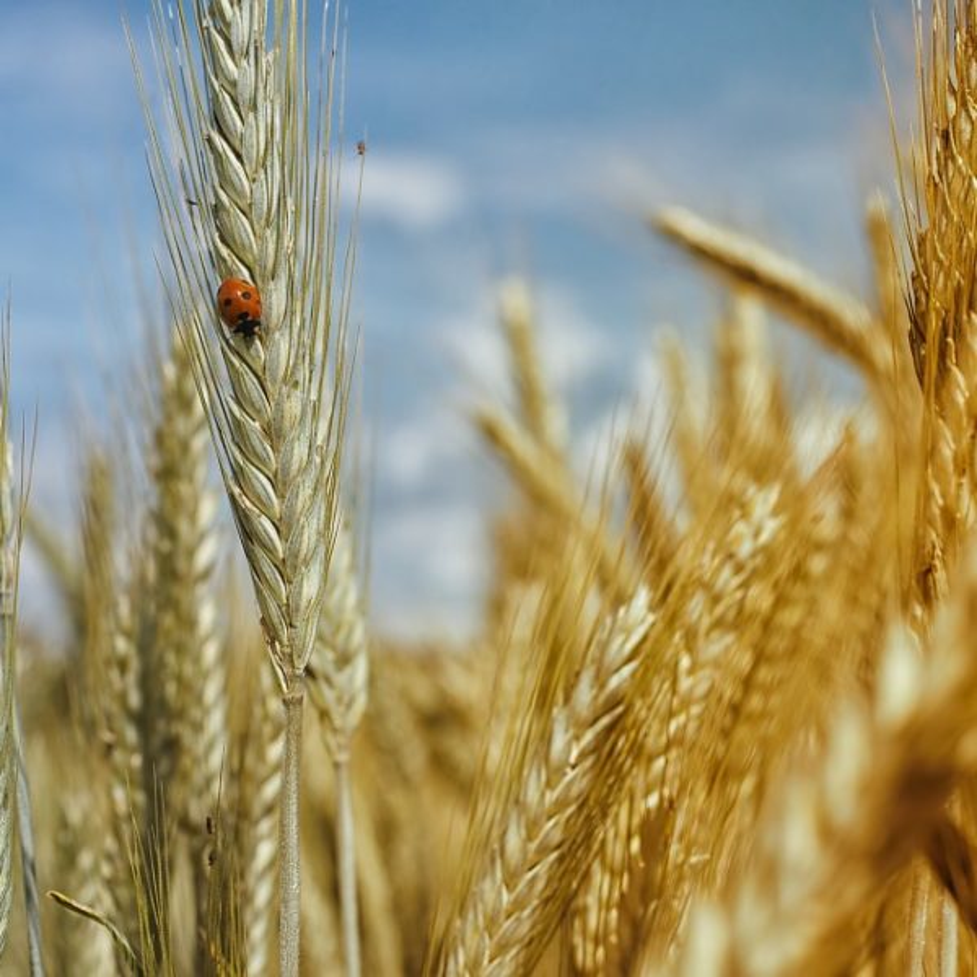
Of point [132, 642] and the bent wheat ear @ [782, 287], the more remote from the camera is the bent wheat ear @ [782, 287].
The distance between the lens and point [705, 801] is 268mm.
The photo places the red ladybug shell at a depth of 243mm.
From the viewpoint of this photo, point [100, 635] is 335mm away.
